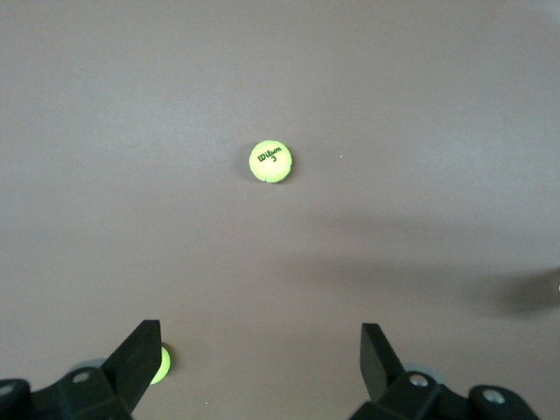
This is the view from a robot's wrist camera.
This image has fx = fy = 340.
- Is the tennis ball seen at (x=271, y=157) within a radius of 66 cm around the gripper fingertips? Yes or no?
= yes
